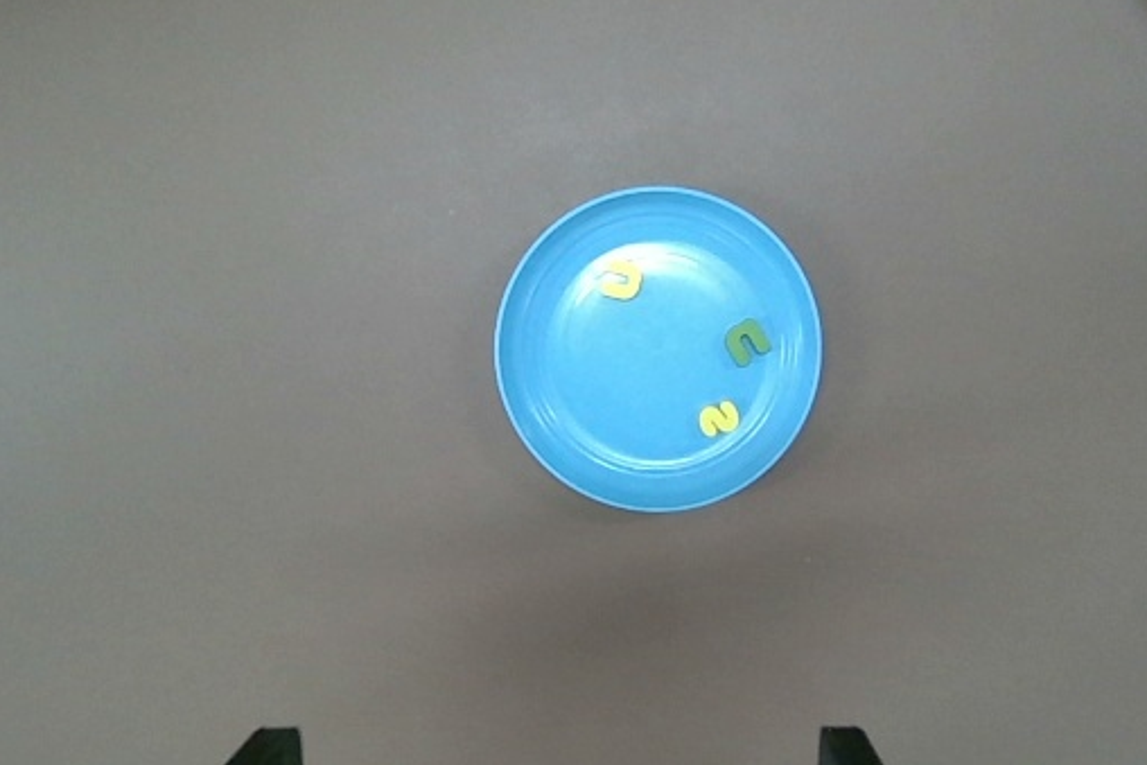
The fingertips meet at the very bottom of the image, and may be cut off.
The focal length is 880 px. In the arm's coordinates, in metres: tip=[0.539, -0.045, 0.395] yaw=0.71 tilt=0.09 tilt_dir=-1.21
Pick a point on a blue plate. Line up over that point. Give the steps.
Blue plate: at (613, 409)
Going straight down, the gripper lands at: (621, 407)
Error right in the image: about -0.006 m
Error up in the image: about -0.001 m
Image right, in the arm's axes = (cos(yaw), sin(yaw)) = (cos(0.71), sin(0.71)) = (0.758, 0.652)
Image up, in the arm's axes = (-sin(yaw), cos(yaw)) = (-0.652, 0.758)
Move = error right * image right + error up * image up = -0.006 * (0.758, 0.652) + (-0.001) * (-0.652, 0.758) = (-0.004, -0.005) m
Goal = tip + move = (0.539, -0.045) + (-0.004, -0.005) = (0.535, -0.050) m
Length of the move = sqrt((-0.004)^2 + (-0.005)^2) = 0.006 m
Lined up before moving (within 0.02 m)? 0.006 < 0.02, so yes
